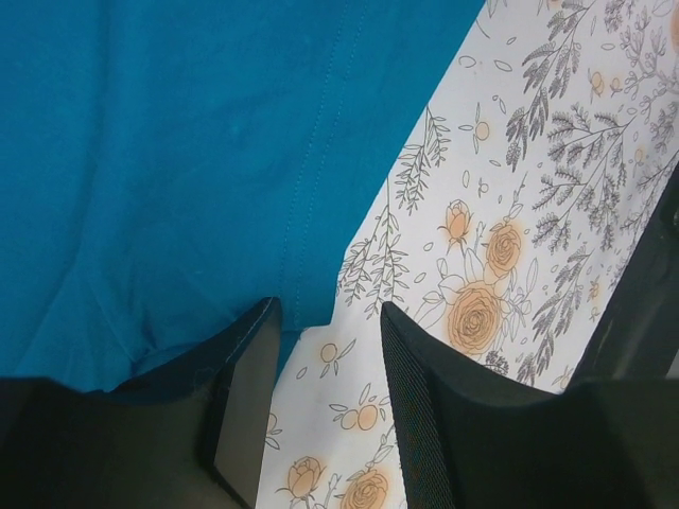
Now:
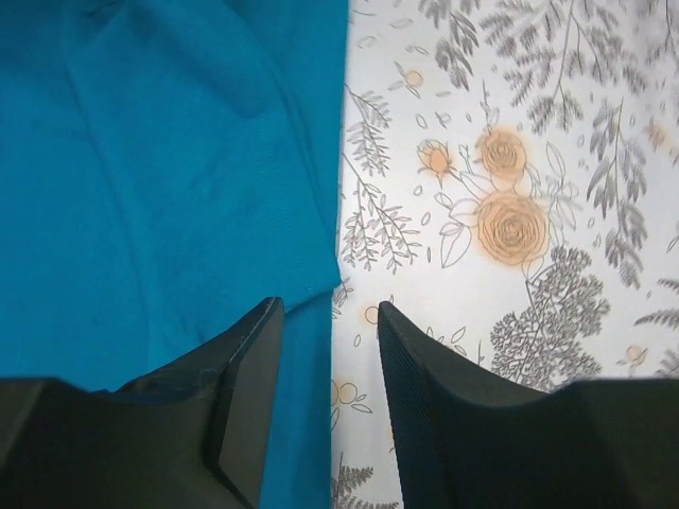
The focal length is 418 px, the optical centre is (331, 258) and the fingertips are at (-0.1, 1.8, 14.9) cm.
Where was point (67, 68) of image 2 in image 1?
out of view
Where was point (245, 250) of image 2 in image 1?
[245, 230]
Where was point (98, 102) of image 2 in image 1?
out of view
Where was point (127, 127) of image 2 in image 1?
out of view
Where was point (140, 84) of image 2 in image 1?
out of view
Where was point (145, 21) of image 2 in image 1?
out of view
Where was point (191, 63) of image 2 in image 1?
out of view
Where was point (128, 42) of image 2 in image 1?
out of view
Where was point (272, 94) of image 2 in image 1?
[378, 66]
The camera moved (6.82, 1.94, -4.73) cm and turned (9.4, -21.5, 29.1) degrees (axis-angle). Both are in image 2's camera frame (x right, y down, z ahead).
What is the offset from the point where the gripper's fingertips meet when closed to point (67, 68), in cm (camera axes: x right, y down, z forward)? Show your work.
In image 1: out of view, so can't triangulate
Depth ≈ 19.6 cm
Right of the camera ≈ -12.6 cm
Down from the camera ≈ -9.1 cm
From the fingertips = (right, down, depth) − fingertips = (-12.6, -9.1, 19.6) − (-0.1, 1.8, 14.9) = (-12.5, -10.9, 4.7) cm
Between the fingers? no
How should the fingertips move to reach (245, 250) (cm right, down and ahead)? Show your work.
In image 1: (245, 230)
Lens distortion: small
Without the rotation = (245, 230) rotated by (-9.4, 21.5, -29.1) degrees = (412, 302)
Parallax in x = 412 − 245 = 167 px
Pixels from centre = 412 − 331 = 81 px
Depth = (focal length × move right − pixels from centre × move ahead) ÷ parallax = (418 × 6.82 − 81 × (-4.73)) ÷ 167 = (2850.76 − (-383.13)) ÷ 167 = 3233.89 ÷ 167 = 19.4 cm
Right of the camera = (x − centre x) × depth ÷ focal length = (245 − 331) × 19.4 ÷ 418 = -4.0 cm
Down from the camera = (y − centre y) × depth ÷ focal length = (250 − 258) × 19.4 ÷ 418 = -0.4 cm
From the fingertips = (right, down, depth) − fingertips = (-4.0, -0.4, 19.4) − (-0.1, 1.8, 14.9) = (-3.9, -2.2, 4.5) cm
Between the fingers? no
